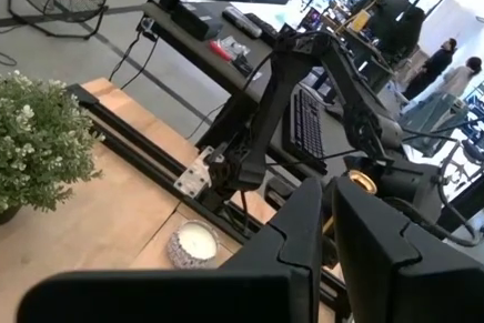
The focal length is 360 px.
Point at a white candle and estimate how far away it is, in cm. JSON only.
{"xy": [197, 241], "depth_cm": 45.5}
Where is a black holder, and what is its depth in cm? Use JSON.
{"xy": [32, 21], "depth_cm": 226.8}
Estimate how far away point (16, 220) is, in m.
0.513
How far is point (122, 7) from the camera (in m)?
3.122
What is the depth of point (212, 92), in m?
3.027
